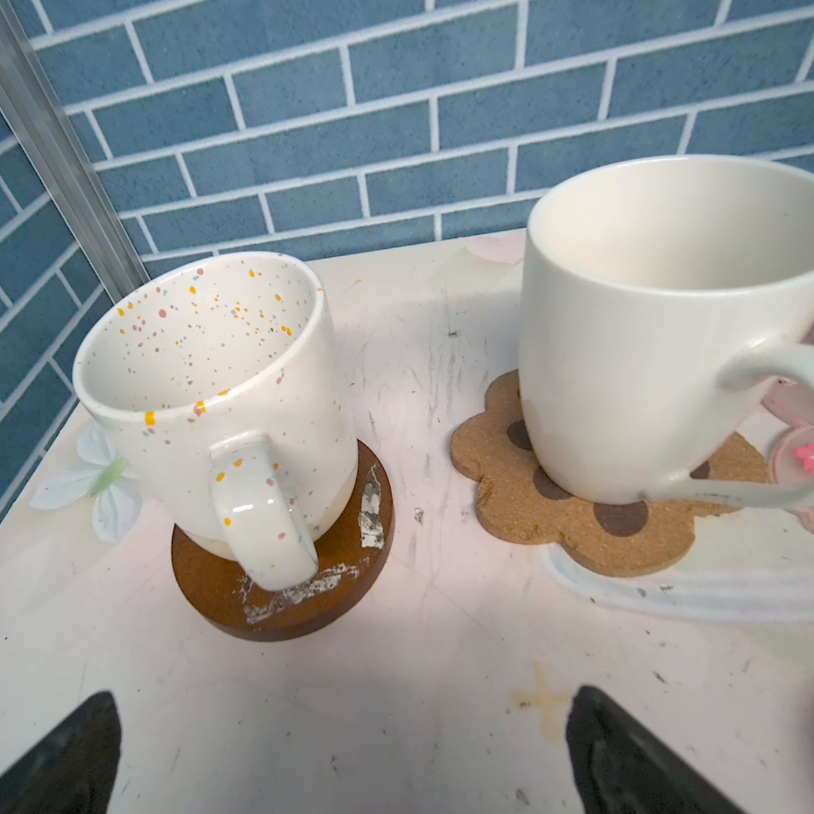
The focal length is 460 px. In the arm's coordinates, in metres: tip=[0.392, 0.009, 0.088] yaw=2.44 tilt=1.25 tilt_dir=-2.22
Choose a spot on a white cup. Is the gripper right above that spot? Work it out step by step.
White cup: pixel (247, 453)
Spot straight below the gripper: (386, 773)
Error right in the image ≈ -0.025 m
Error up in the image ≈ 0.052 m
Image right, in the arm's axes = (cos(yaw), sin(yaw)) = (cos(2.44), sin(2.44)) = (-0.764, 0.645)
Image up, in the arm's axes = (-sin(yaw), cos(yaw)) = (-0.645, -0.764)
Move = error right × image right + error up × image up = -0.025 × (-0.764, 0.645) + 0.052 × (-0.645, -0.764) = (-0.014, -0.056) m
New position = tip + move = (0.392, 0.009) + (-0.014, -0.056) = (0.378, -0.047) m
Length of the move = √((-0.014)² + (-0.056)²) = 0.058 m
Lined up (within 0.02 m)? 0.058 ≥ 0.02, so no
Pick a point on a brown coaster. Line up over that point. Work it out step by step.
Brown coaster: pixel (627, 540)
Spot straight below the gripper: (386, 773)
Error right in the image ≈ 0.102 m
Error up in the image ≈ 0.069 m
Image right, in the arm's axes = (cos(yaw), sin(yaw)) = (cos(2.44), sin(2.44)) = (-0.764, 0.645)
Image up, in the arm's axes = (-sin(yaw), cos(yaw)) = (-0.645, -0.764)
Move = error right × image right + error up × image up = 0.102 × (-0.764, 0.645) + 0.069 × (-0.645, -0.764) = (-0.122, 0.013) m
New position = tip + move = (0.392, 0.009) + (-0.122, 0.013) = (0.270, 0.022) m
Length of the move = √((-0.122)² + 0.013²) = 0.123 m
Lined up to begin with (within 0.02 m)? 0.123 ≥ 0.02, so no
